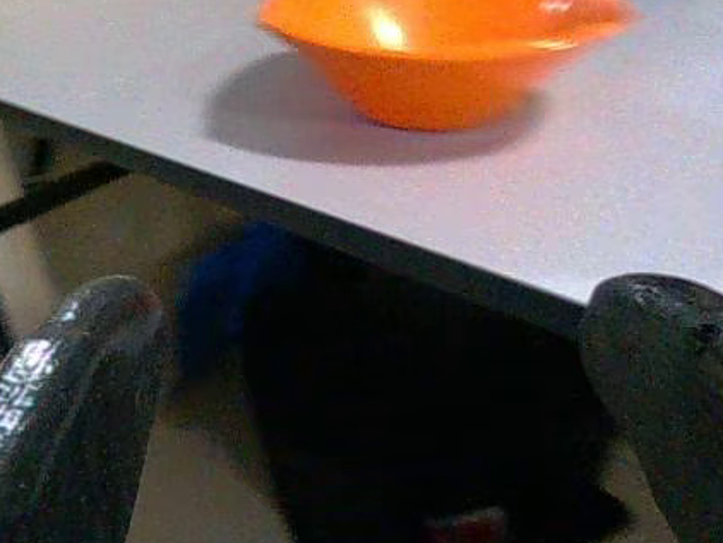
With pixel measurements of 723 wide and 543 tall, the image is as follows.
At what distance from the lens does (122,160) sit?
0.424m

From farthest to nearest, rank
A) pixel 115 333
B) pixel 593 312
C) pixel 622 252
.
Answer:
pixel 622 252
pixel 593 312
pixel 115 333

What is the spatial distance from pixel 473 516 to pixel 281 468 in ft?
0.850

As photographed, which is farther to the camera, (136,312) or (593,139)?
(593,139)

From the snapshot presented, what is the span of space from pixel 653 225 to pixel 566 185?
4.9cm

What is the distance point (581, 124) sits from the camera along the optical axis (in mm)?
419

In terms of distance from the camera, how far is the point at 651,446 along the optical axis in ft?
0.296

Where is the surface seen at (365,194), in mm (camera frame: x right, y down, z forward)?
(2, -40, 360)

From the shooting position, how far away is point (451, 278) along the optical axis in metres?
0.317

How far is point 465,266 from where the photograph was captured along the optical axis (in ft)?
1.022

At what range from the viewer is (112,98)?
1.577 feet

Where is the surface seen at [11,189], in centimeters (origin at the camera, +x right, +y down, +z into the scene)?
(-43.6, -10.2, 84.4)

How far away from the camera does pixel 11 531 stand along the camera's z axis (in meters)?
0.057

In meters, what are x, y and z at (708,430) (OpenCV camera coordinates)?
(0.037, 0.017, 0.077)

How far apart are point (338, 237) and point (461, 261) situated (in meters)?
0.067

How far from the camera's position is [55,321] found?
0.079m

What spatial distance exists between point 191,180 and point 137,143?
0.172 ft

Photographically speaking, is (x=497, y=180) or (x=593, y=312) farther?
(x=497, y=180)

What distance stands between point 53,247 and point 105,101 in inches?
19.66

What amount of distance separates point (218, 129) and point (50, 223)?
56.5 centimetres

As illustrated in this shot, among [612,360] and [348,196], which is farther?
[348,196]

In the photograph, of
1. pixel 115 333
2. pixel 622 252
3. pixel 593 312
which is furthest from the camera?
pixel 622 252

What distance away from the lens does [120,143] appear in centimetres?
42.0
